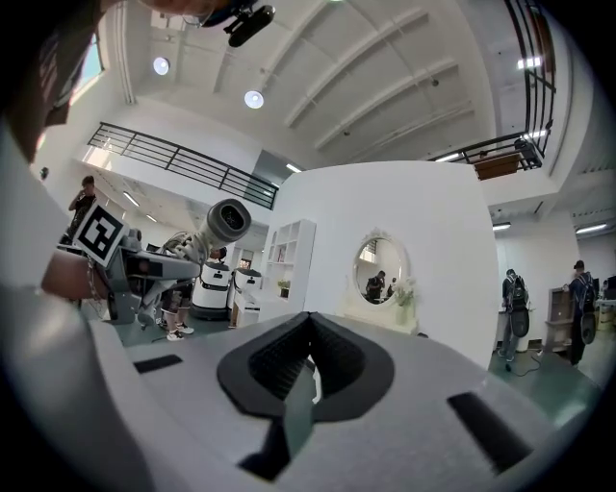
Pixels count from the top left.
Which is further into the scene, the spot at pixel (185, 220) or the spot at pixel (351, 227)?
Looks like the spot at pixel (185, 220).
Quick one: the spot at pixel (419, 333) nearer the lens than the spot at pixel (219, 139)? Return a boolean.
true
What's the depth to the spot at pixel (355, 234) in m? Roughly is fine.
Approximately 1.5 m.
the depth at the spot at pixel (260, 143) in m? Roughly is fine.
The spot at pixel (260, 143) sits about 4.3 m away.
